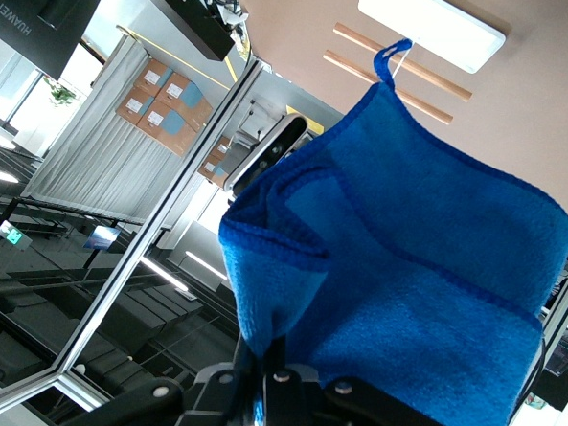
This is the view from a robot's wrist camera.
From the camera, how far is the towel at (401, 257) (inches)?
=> Close to 6.9 inches.
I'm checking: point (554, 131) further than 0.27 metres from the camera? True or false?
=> true
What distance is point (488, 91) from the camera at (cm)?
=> Somewhere near 67.8 centimetres.
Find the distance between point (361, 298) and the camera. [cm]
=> 16.3 centimetres from the camera.
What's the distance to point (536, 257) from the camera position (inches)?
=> It's about 7.1 inches away.
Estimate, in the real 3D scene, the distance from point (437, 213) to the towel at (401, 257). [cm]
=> 3.6 centimetres or so.
